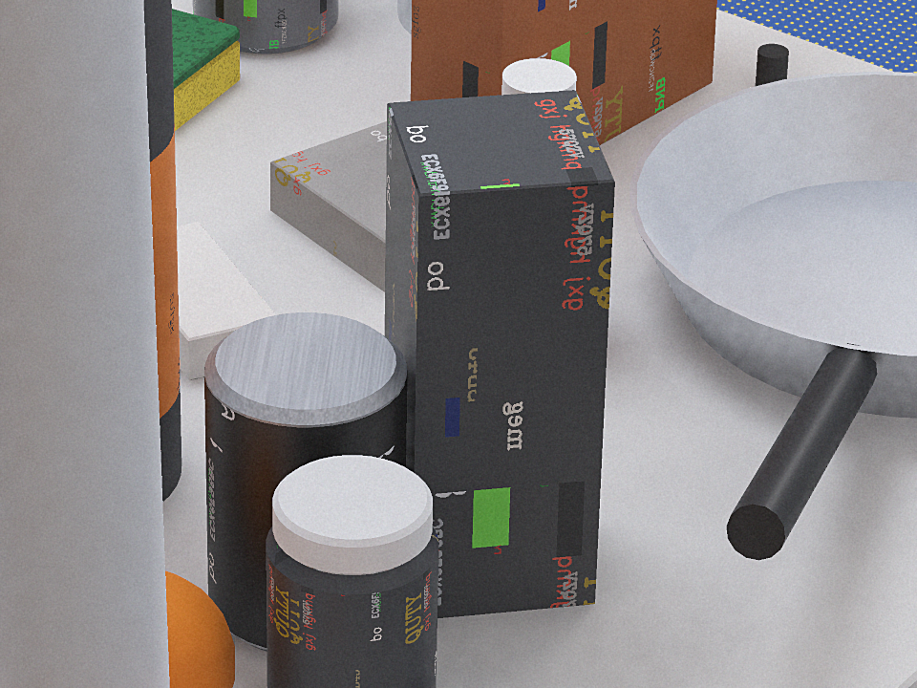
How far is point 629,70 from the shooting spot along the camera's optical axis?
177.2cm

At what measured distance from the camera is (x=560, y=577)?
1.465 m

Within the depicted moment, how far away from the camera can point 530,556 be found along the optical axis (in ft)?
4.782

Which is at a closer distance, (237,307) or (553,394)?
(553,394)

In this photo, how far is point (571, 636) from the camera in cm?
145.8

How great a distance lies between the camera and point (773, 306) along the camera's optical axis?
1.654 metres

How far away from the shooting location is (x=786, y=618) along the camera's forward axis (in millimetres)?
1471

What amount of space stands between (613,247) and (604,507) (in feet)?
0.658

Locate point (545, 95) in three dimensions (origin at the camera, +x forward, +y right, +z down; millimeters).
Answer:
(1428, 32, -92)

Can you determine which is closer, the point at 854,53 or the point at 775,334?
the point at 775,334

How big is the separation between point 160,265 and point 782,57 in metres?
0.443

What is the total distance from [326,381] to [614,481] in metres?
0.187

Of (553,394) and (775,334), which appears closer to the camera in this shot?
(553,394)

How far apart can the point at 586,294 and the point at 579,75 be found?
357mm

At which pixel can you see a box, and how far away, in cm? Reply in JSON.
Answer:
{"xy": [502, 338], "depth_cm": 140.3}

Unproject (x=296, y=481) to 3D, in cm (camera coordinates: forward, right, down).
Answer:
(135.3, -5.6, 4.8)

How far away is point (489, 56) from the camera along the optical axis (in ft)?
5.564

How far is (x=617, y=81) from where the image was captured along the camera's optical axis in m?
1.767
